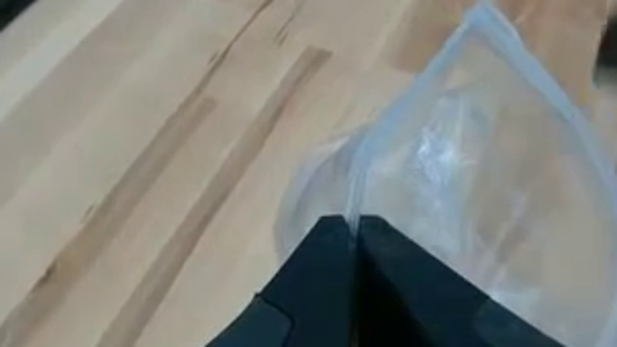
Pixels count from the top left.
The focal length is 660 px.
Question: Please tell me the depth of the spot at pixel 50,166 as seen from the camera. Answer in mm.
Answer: 358 millimeters.

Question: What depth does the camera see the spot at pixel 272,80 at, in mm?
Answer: 401 millimeters.

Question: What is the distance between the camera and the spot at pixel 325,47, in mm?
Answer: 420 millimeters.

